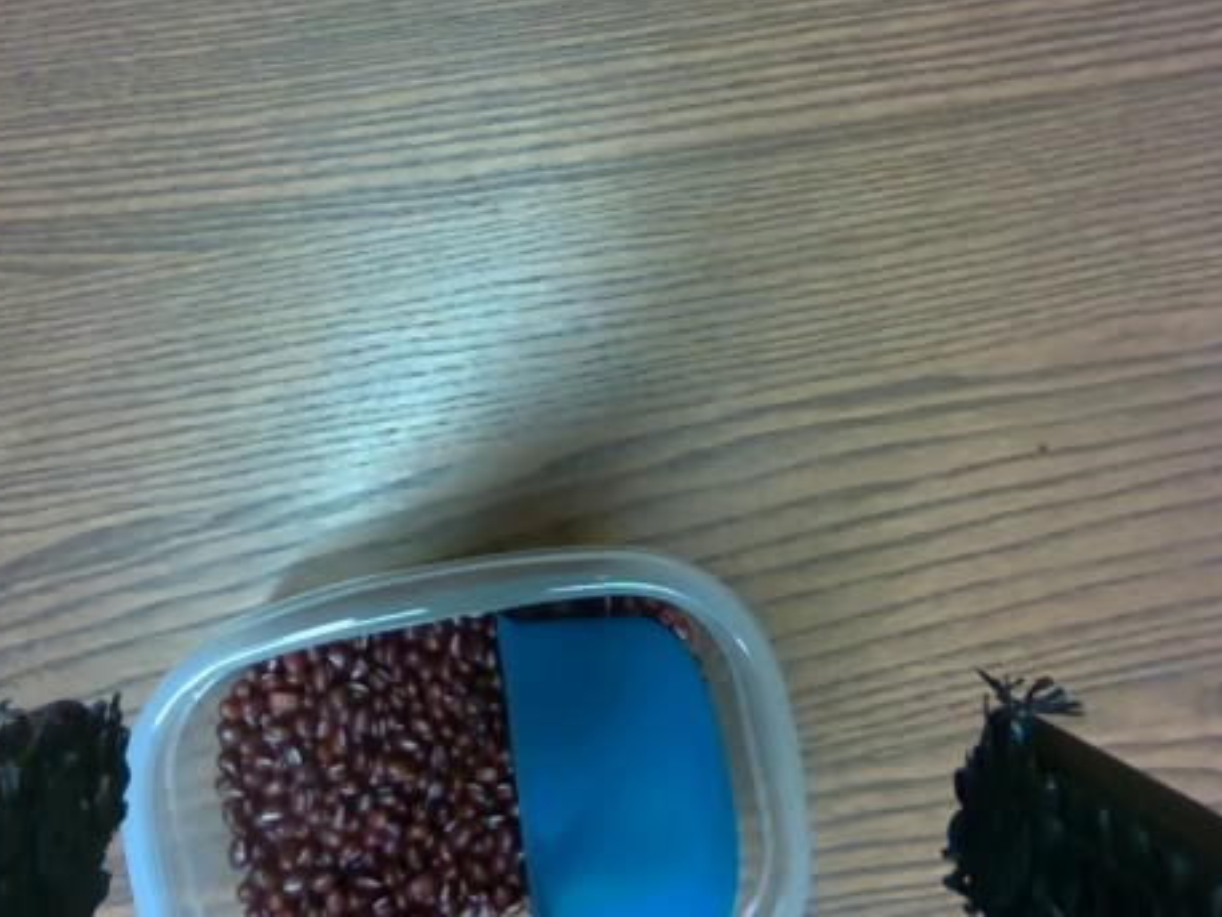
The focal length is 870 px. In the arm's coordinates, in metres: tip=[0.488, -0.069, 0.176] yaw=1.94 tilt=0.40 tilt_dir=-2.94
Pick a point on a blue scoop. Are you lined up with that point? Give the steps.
Blue scoop: at (624, 784)
Going straight down, the gripper lands at: (522, 563)
Gap right in the picture ≈ 0.022 m
Gap up in the picture ≈ -0.046 m
Picture right, in the arm's axes = (cos(yaw), sin(yaw)) = (cos(1.94), sin(1.94)) = (-0.361, 0.933)
Picture up, in the arm's axes = (-sin(yaw), cos(yaw)) = (-0.933, -0.361)
Move = gap right * picture right + gap up * picture up = 0.022 * (-0.361, 0.933) + (-0.046) * (-0.933, -0.361) = (0.035, 0.037) m
New position = tip + move = (0.488, -0.069) + (0.035, 0.037) = (0.523, -0.032) m
Distance to move = sqrt(0.035^2 + 0.037^2) = 0.051 m
Lined up (within 0.02 m)? 0.051 >= 0.02, so no
